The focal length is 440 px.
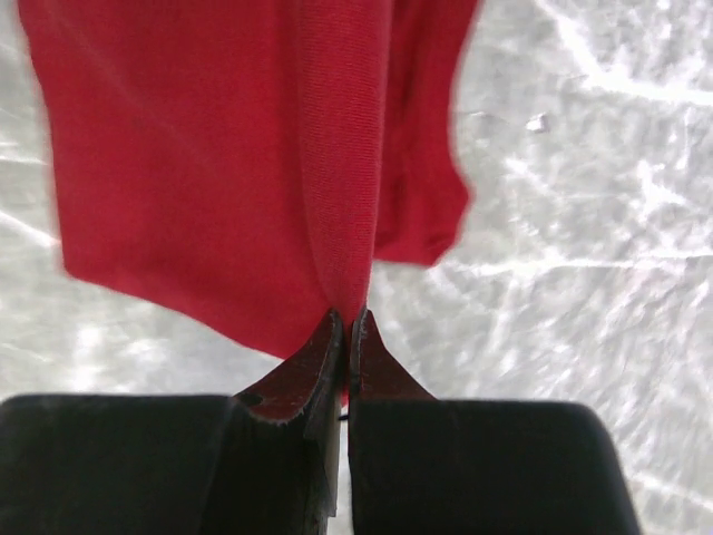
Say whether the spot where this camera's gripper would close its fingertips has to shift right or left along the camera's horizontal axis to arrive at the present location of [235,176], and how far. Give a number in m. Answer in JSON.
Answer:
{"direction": "left", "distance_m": 0.061}

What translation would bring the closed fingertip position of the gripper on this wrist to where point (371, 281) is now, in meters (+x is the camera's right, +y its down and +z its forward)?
(0.009, -0.008, 0.127)

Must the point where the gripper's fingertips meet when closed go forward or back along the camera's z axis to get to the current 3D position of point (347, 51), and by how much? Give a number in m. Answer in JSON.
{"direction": "back", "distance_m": 0.023}

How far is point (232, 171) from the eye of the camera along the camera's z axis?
0.22 meters

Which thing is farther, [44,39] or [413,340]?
[413,340]

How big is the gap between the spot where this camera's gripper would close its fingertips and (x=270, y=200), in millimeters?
102

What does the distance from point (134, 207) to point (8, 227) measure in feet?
0.25

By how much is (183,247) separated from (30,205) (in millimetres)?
88

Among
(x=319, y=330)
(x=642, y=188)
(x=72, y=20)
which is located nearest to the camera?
(x=319, y=330)

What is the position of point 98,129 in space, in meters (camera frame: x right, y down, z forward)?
(-0.134, -0.068, 0.217)

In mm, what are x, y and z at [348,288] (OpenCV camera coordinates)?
(-6, 7, 142)

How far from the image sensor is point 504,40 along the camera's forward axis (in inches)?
9.39

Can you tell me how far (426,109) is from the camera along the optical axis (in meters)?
0.24

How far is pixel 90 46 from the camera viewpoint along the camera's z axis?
0.20m

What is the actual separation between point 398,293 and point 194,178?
0.14 meters

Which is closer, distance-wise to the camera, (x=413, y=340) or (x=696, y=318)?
(x=413, y=340)

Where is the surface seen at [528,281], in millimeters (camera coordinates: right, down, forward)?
(108, 11, 290)

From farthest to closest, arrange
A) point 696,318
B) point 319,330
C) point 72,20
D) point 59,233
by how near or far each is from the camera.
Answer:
point 696,318 > point 59,233 > point 72,20 > point 319,330

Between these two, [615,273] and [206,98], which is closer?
[206,98]

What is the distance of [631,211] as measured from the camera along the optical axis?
282mm

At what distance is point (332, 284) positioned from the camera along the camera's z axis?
143 mm

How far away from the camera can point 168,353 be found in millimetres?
275

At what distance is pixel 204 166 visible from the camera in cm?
22.2

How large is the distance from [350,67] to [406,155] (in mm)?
117

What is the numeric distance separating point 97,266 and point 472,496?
265 millimetres

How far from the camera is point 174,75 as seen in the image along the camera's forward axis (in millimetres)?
206

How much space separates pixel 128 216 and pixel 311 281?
0.10 m
